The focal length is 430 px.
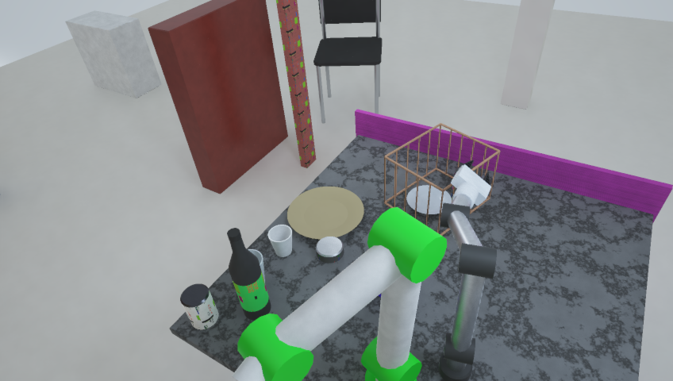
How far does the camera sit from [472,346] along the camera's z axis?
93.7cm

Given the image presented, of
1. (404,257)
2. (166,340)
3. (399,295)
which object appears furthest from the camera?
(166,340)

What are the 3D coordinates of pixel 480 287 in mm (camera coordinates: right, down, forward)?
(275, 186, 826)

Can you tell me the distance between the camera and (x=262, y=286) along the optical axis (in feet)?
3.664

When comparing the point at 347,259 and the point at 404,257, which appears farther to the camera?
the point at 347,259

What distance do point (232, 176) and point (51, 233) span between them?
3.357ft

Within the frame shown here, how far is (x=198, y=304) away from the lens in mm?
1093

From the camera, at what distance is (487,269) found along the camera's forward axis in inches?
30.78

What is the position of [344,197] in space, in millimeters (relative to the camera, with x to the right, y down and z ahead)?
(26, 24, 1516)

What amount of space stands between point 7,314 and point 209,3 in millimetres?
1774

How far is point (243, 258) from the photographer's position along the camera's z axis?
3.413 ft

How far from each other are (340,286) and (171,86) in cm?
182.0

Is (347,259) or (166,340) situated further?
(166,340)

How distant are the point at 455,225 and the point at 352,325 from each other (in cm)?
40.9

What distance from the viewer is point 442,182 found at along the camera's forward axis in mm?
1560

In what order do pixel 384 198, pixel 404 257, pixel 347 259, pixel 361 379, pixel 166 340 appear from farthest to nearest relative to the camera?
pixel 166 340 > pixel 384 198 > pixel 347 259 > pixel 361 379 > pixel 404 257

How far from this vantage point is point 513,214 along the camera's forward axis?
4.628 feet

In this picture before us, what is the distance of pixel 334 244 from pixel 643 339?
4.392 feet

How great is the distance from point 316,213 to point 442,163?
53.5 centimetres

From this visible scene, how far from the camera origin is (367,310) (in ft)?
3.842

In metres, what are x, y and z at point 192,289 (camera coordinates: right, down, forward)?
(-0.375, 0.258, 1.128)

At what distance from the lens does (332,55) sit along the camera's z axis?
2.855m

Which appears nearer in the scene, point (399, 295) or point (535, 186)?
point (399, 295)
